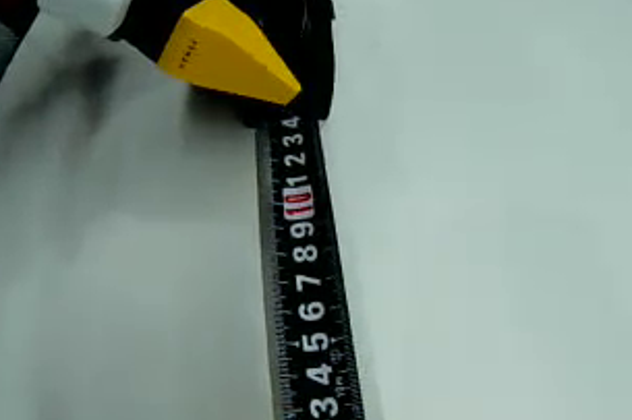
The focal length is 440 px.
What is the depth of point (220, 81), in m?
0.142
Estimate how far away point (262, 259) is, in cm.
15.3
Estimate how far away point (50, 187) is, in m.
0.174
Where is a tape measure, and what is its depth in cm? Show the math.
Location: (318, 387)
Endpoints: (270, 322), (348, 310)
Span in pixels = √((348 − 270)² + (322 − 310)²) = 79 px
Physical span ≈ 2.2 cm
Distance from the camera = focal length × physical span ÷ span in pixels = 440 × 2.2 ÷ 79 = 12.3 cm
